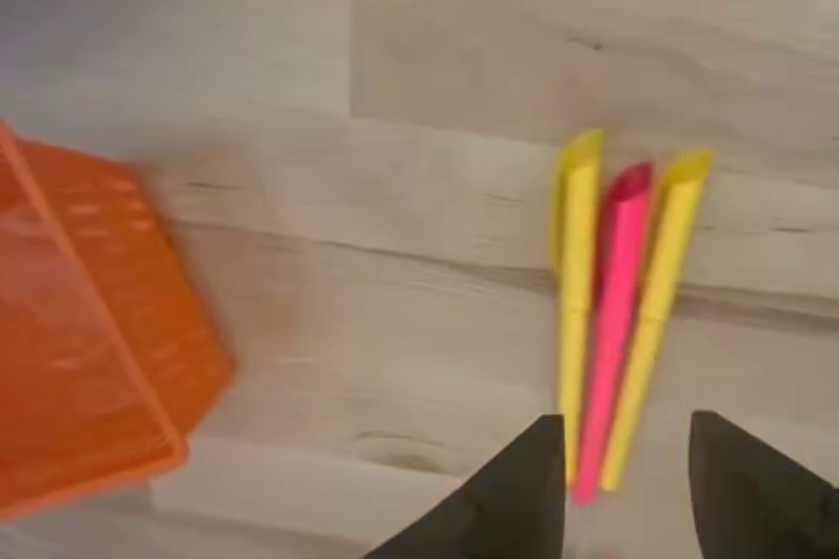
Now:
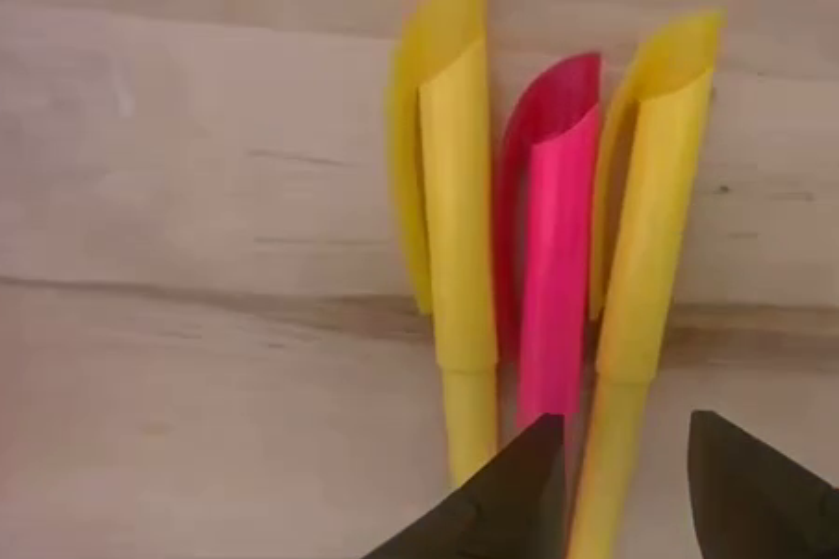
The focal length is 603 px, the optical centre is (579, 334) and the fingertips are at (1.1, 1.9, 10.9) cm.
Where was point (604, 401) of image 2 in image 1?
[641, 329]
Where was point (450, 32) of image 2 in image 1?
[585, 151]
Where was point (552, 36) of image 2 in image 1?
[632, 147]
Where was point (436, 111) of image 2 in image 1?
[575, 186]
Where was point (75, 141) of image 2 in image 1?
[396, 183]
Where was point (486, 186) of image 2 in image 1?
[594, 221]
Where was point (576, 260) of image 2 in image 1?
[633, 257]
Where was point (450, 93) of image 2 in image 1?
[583, 178]
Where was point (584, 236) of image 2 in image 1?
[638, 248]
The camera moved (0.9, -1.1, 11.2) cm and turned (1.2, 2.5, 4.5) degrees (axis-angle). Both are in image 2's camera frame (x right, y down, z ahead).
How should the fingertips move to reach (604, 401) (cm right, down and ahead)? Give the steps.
Same point in image 1: (641, 329)
Lens distortion: small
With the camera's turn undone = (641, 329) rotated by (-1.2, -2.5, -4.5) degrees = (614, 338)
Parallax in y = 338 − 401 = -63 px
Pixels from centre = 338 − 334 = 4 px
Depth = (focal length × move down − pixels from centre × move ahead) / parallax = (603 × (-1.1) − 4 × 11.2) / (-63) = (-663.3 − 44.8) / (-63) = -708.1 / (-63) = 11.2 cm
Right of the camera = (x − centre x) × depth / focal length = (604 − 579) × 11.2 / 603 = 0.5 cm
Down from the camera = (y − centre y) × depth / focal length = (401 − 334) × 11.2 / 603 = 1.2 cm
Offset = (right, down, depth) − fingertips = (0.5, 1.2, 11.2) − (1.1, 1.9, 10.9) = (-0.6, -0.7, 0.3) cm
Is that point where the fingertips would close? yes
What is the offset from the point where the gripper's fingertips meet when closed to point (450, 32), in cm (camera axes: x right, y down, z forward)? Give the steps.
Same point in image 1: (585, 151)
Lens distortion: small
With the camera's turn undone = (585, 151) rotated by (-1.2, -2.5, -4.5) degrees = (545, 166)
Parallax in y = 166 − 32 = 134 px
Pixels from centre = 166 − 334 = -168 px
Depth = (focal length × move down − pixels from centre × move ahead) / parallax = (603 × (-1.1) − (-168) × 11.2) / 134 = (-663.3 − (-1881.6)) / 134 = 1218.3 / 134 = 9.1 cm
Right of the camera = (x − centre x) × depth / focal length = (450 − 579) × 9.1 / 603 = -1.9 cm
Down from the camera = (y − centre y) × depth / focal length = (32 − 334) × 9.1 / 603 = -4.6 cm
Offset = (right, down, depth) − fingertips = (-1.9, -4.6, 9.1) − (1.1, 1.9, 10.9) = (-3.0, -6.5, -1.8) cm
Is that point where the fingertips would close? no
